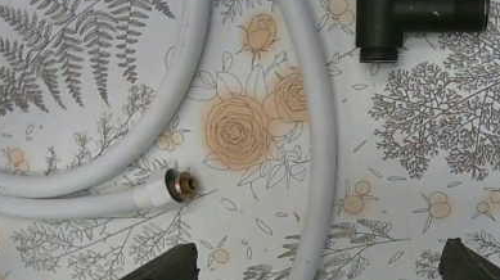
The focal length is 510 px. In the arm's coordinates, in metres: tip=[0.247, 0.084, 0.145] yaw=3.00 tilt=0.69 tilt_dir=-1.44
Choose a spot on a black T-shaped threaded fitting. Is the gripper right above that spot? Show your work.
Black T-shaped threaded fitting: at (391, 9)
Going straight down, the gripper lands at: (375, 175)
Gap right in the picture ~ 0.008 m
Gap up in the picture ~ 0.083 m
Picture right, in the arm's axes = (cos(yaw), sin(yaw)) = (cos(3.00), sin(3.00)) = (-0.990, 0.141)
Picture up, in the arm's axes = (-sin(yaw), cos(yaw)) = (-0.141, -0.990)
Move = gap right * picture right + gap up * picture up = 0.008 * (-0.990, 0.141) + 0.083 * (-0.141, -0.990) = (-0.020, -0.081) m
Goal = tip + move = (0.247, 0.084) + (-0.020, -0.081) = (0.227, 0.003) m
Length of the move = sqrt((-0.020)**2 + (-0.081)**2) = 0.083 m
Lined up (within 0.02 m)? 0.083 >= 0.02, so no
